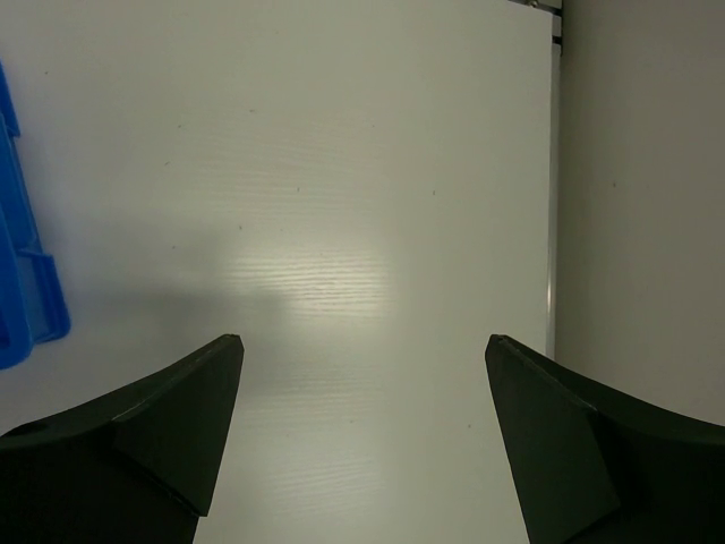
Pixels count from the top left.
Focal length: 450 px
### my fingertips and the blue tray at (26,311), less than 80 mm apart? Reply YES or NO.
NO

